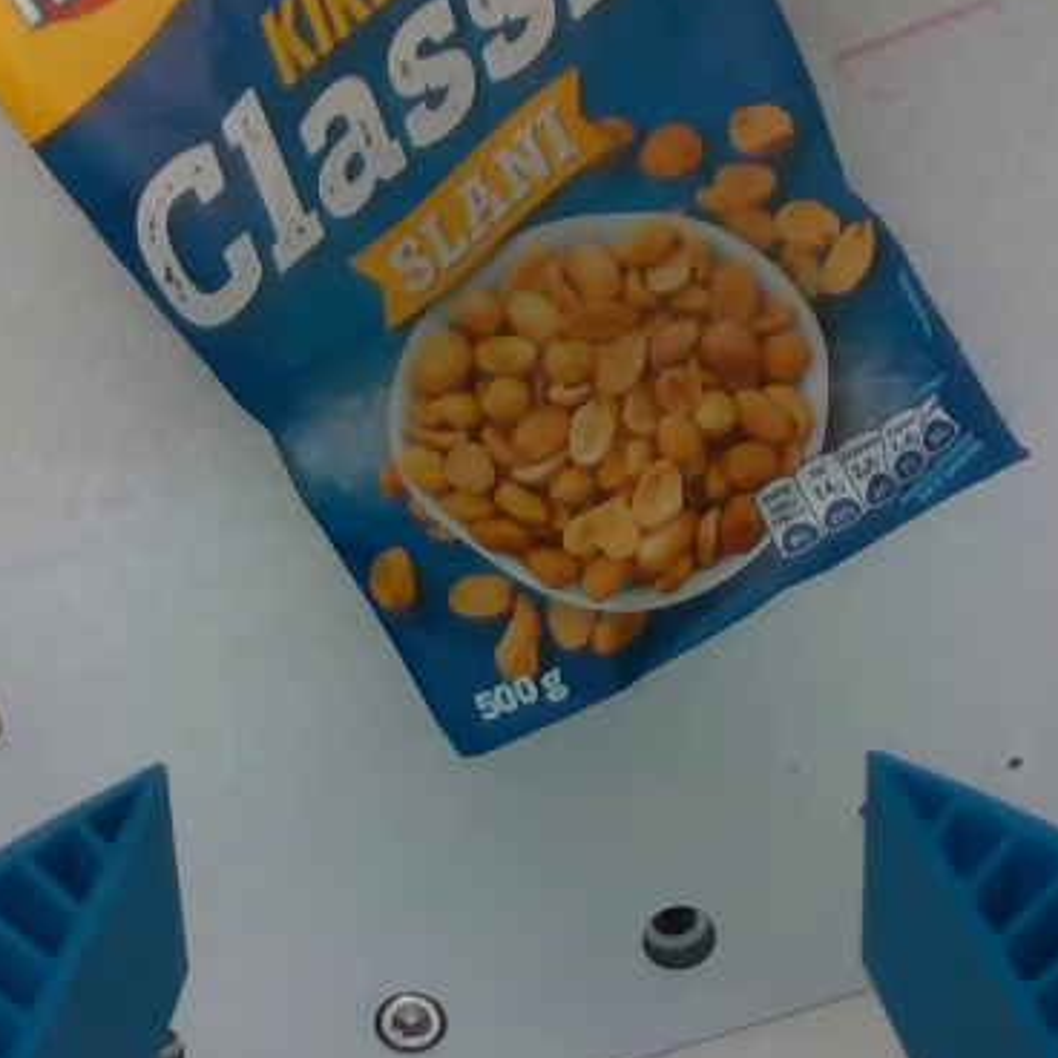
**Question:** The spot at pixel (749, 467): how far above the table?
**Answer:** 1.0 in.

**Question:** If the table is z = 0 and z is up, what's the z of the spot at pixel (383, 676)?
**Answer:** 0.0 in.

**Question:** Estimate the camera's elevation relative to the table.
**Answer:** 14.9 in.

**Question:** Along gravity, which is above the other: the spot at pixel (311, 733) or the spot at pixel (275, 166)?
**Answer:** The spot at pixel (275, 166).

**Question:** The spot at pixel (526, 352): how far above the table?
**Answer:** 1.1 in.

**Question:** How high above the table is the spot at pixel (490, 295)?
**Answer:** 1.2 in.

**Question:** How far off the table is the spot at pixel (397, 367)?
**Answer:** 1.0 in.

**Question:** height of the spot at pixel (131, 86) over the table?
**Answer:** 1.2 in.

